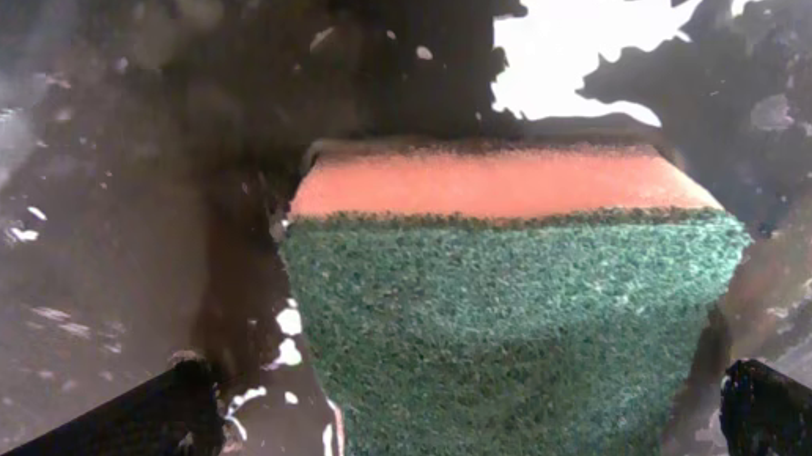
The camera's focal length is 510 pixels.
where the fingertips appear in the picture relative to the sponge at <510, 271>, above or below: below
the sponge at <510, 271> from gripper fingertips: 38 mm
